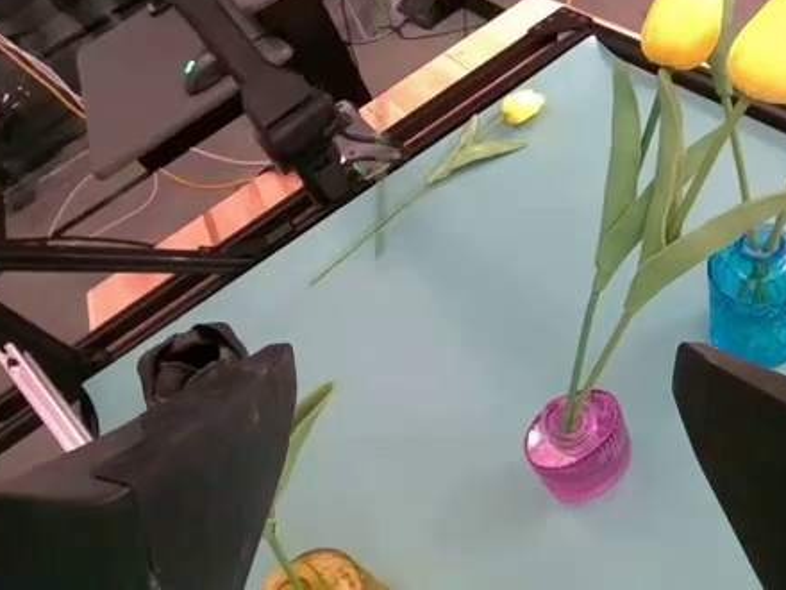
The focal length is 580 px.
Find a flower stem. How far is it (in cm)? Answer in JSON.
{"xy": [593, 301], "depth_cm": 31.3}
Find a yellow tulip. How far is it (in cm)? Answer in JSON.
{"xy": [783, 47], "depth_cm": 21.7}
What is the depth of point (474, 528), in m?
0.416
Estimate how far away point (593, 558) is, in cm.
37.9
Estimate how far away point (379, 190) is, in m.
0.669
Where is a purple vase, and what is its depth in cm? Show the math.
Pixel: (581, 458)
Opposite edges: (535, 468), (624, 424)
Apparent size = √((624 - 535)² + (468 - 424)²) = 99 px
Physical size ≈ 6.4 cm
Depth = focal length · physical size / apparent size = 580 · 6.4 / 99 = 37.5 cm
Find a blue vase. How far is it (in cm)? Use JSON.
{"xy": [763, 279], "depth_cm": 36.2}
